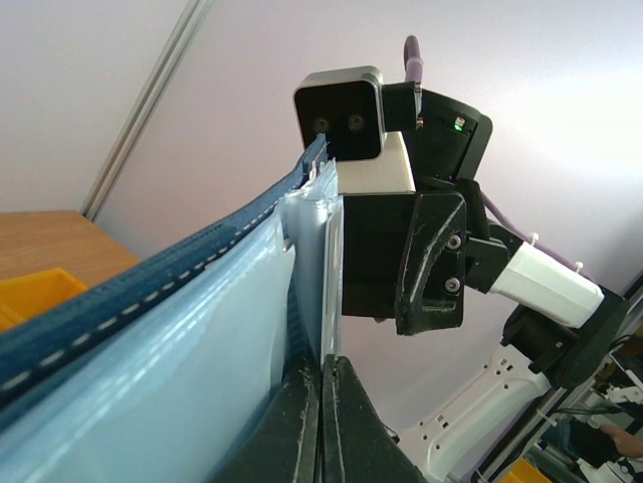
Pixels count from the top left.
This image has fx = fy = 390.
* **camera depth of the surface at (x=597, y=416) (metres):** 0.741
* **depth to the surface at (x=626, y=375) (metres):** 0.667
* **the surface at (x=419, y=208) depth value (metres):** 0.186
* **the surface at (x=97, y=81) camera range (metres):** 0.717
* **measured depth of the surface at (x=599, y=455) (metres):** 1.251
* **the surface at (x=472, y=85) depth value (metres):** 0.728
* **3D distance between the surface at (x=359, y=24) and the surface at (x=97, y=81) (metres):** 0.501
